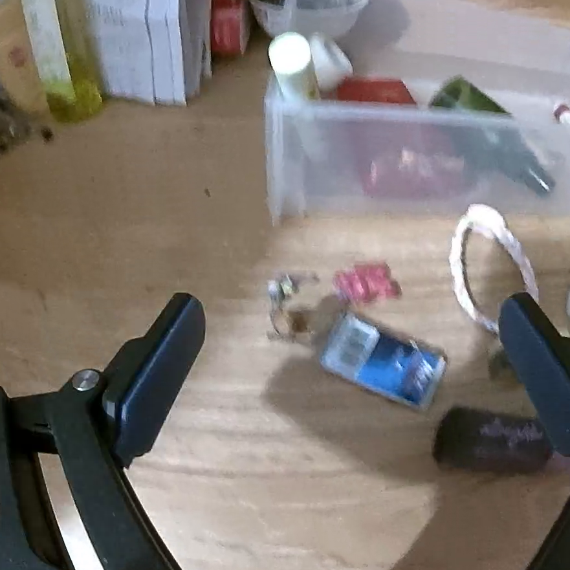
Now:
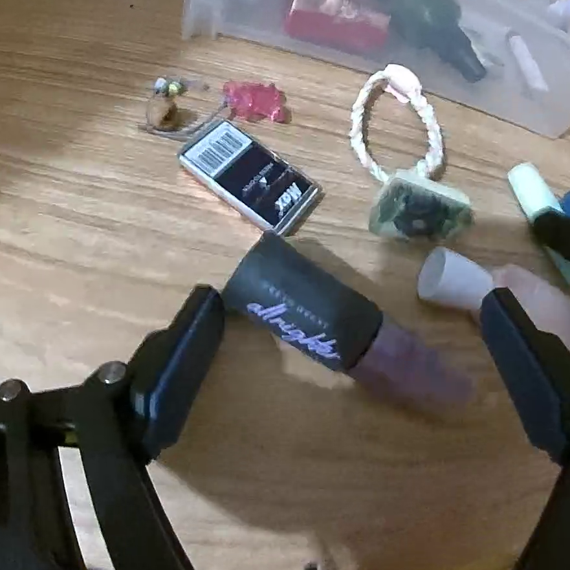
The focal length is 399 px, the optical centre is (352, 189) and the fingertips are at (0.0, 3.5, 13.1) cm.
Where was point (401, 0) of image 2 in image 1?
[468, 135]
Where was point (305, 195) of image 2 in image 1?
[436, 367]
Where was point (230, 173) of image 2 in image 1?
[368, 366]
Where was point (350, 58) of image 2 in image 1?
[431, 204]
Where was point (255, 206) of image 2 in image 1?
[398, 390]
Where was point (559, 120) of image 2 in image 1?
out of view
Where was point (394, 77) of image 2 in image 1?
[479, 218]
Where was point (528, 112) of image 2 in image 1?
out of view
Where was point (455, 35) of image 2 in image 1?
[522, 156]
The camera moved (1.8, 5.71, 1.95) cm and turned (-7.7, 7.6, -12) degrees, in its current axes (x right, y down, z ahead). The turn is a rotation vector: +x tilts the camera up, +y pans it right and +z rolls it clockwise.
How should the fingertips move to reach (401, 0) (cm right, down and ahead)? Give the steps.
Same point in image 1: (468, 135)
Lens distortion: too large to triangulate
Estimated depth: about 17.3 cm
Right of the camera: about 2.3 cm
Down from the camera: about -9.0 cm
Offset = (right, down, depth) - fingertips = (2.3, -9.0, 17.3) - (0.0, 3.5, 13.1) = (2.3, -12.5, 4.2) cm
Between the fingers? no
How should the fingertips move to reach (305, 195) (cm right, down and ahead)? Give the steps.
Same point in image 1: (436, 367)
Lens distortion: too large to triangulate
Estimated depth: about 15.0 cm
Right of the camera = (x - centre x) * depth / focal length = (305 - 352) * 15.0 / 399 = -1.8 cm
Down from the camera = (y - centre y) * depth / focal length = (195 - 189) * 15.0 / 399 = 0.2 cm
Offset = (right, down, depth) - fingertips = (-1.8, 0.2, 15.0) - (0.0, 3.5, 13.1) = (-1.8, -3.3, 1.9) cm
Between the fingers? no
